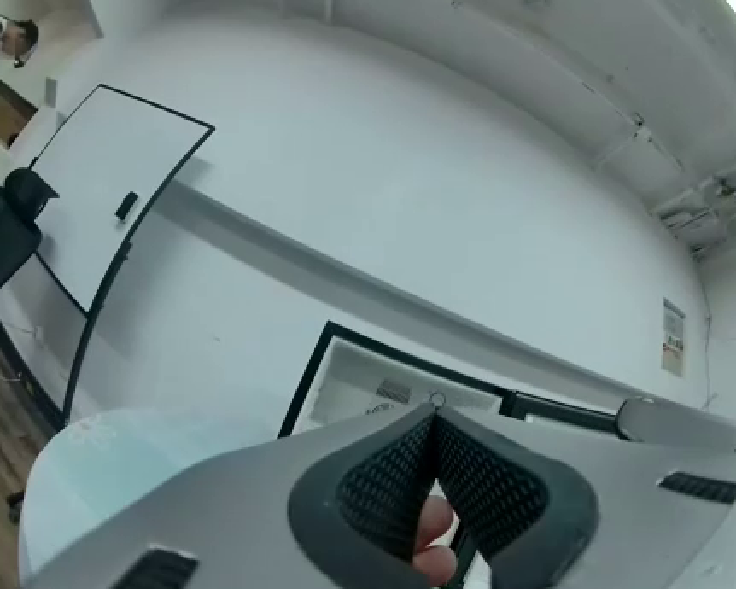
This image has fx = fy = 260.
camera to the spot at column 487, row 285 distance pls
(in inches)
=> 40.9
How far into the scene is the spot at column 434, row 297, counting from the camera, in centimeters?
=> 101.1
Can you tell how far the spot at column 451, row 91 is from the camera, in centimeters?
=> 129.1
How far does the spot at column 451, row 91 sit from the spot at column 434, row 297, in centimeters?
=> 135.4
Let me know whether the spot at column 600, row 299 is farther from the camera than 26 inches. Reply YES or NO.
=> YES.
